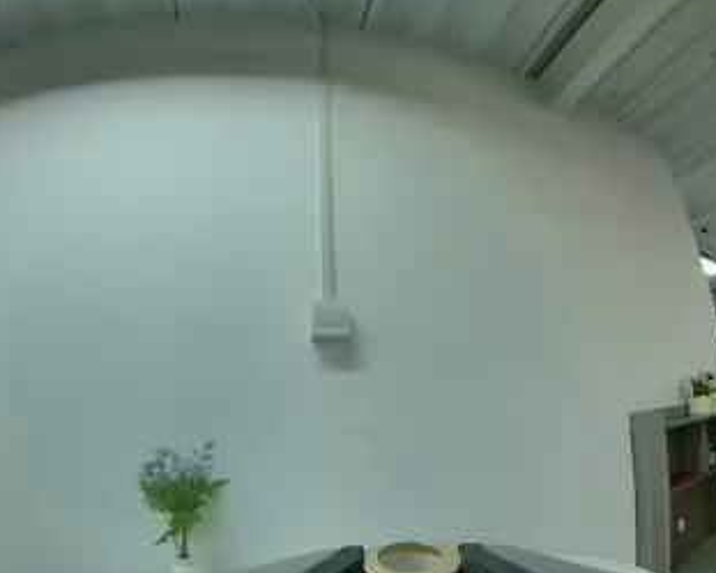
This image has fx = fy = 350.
Operator: quick check: the spot at pixel (229, 369) or the spot at pixel (602, 86) closer to cam? Use a full sentence.
Robot: For the spot at pixel (229, 369) versus the spot at pixel (602, 86), closer to the camera is the spot at pixel (229, 369).
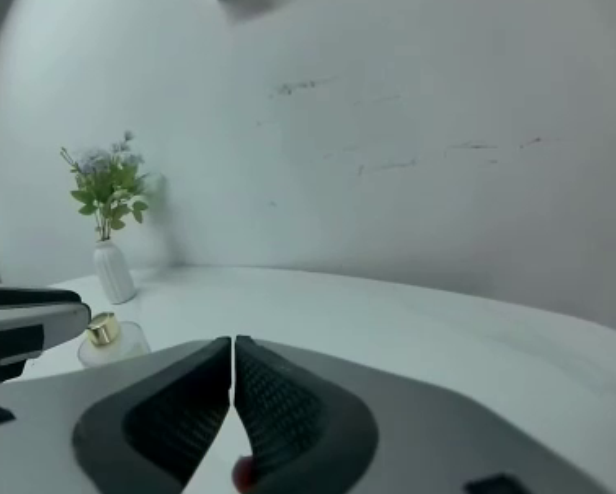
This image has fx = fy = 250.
Operator: quick check: the spot at pixel (284, 258) or the spot at pixel (339, 167) closer to cam? Use a full sentence.
Robot: For the spot at pixel (284, 258) versus the spot at pixel (339, 167), closer to the camera is the spot at pixel (339, 167).
